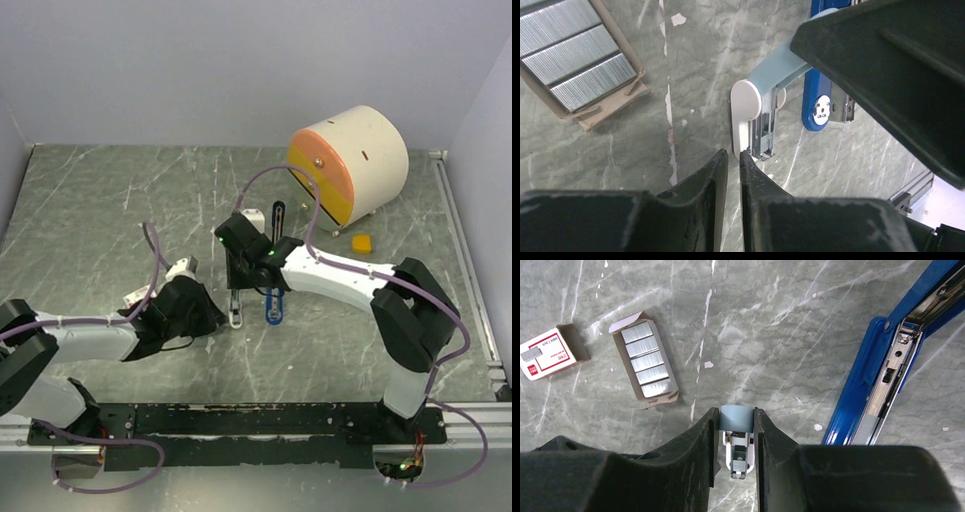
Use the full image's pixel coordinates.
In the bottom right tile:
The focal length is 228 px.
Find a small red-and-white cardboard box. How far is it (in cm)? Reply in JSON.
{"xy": [548, 352], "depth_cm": 22.2}
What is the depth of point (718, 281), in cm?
18.7
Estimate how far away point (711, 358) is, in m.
0.205
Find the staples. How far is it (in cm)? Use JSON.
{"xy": [647, 367], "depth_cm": 21.5}
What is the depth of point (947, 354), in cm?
16.6
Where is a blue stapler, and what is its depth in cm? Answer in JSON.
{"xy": [882, 365], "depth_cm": 15.1}
